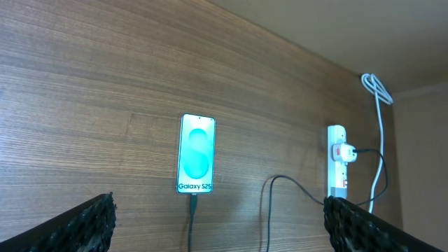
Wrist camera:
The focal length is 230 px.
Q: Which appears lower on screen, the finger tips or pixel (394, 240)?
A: In the image, pixel (394, 240) appears lower than the finger tips.
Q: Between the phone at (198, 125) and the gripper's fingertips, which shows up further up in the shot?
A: The phone at (198, 125) is further up in the shot.
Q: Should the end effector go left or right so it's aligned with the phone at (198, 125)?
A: Hmm, left.
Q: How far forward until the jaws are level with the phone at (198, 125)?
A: Around 324 mm to go.
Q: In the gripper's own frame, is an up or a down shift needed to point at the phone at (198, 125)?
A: Move the gripper down.
